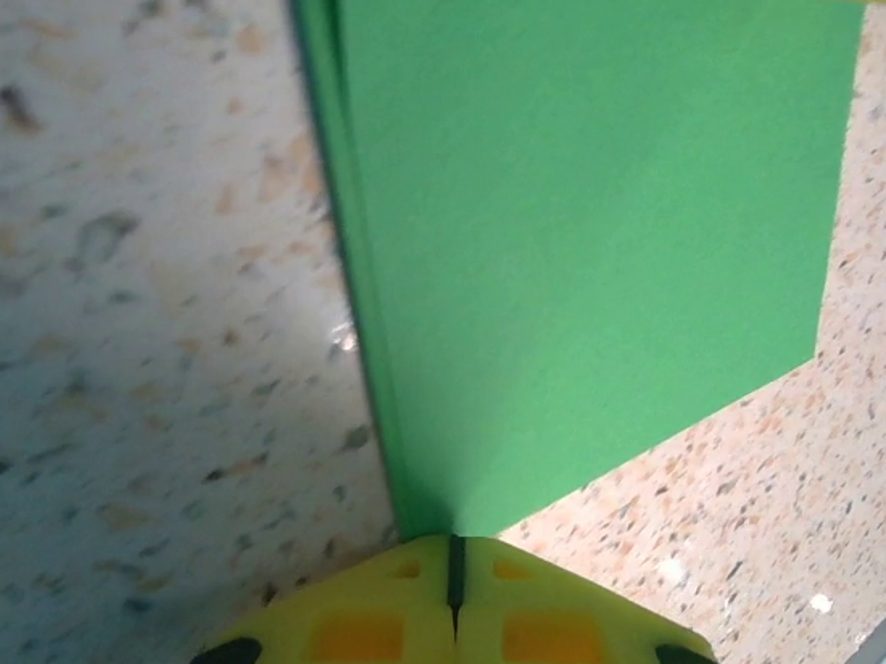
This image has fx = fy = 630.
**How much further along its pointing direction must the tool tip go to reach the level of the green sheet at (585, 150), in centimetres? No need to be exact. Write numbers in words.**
Two centimetres.

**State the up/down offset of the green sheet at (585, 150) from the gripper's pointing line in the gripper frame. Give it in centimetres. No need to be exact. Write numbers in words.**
Up six centimetres.

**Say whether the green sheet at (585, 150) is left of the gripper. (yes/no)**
No.

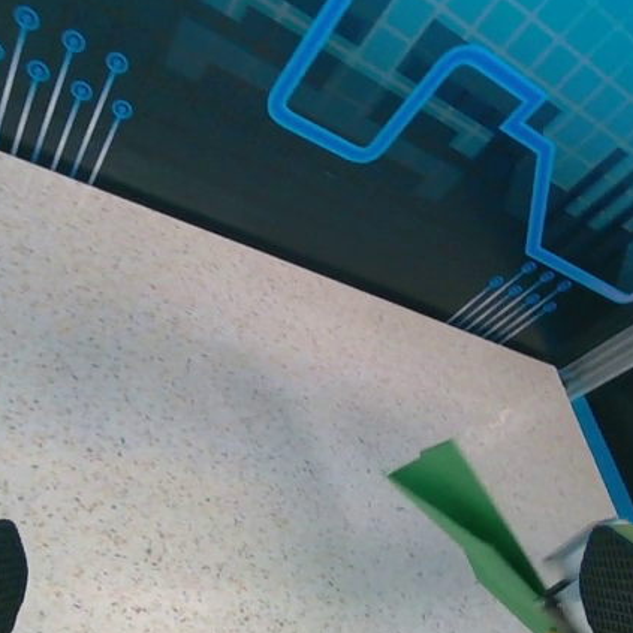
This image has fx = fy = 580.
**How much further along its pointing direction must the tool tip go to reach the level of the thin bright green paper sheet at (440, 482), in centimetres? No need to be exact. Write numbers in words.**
Twenty-three centimetres.

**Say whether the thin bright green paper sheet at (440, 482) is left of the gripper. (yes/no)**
No.

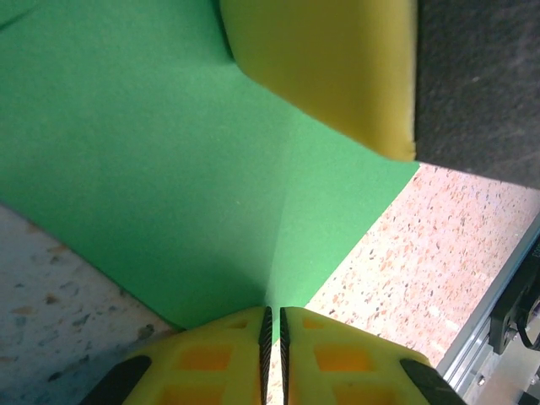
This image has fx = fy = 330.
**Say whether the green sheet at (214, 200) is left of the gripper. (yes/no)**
Yes.

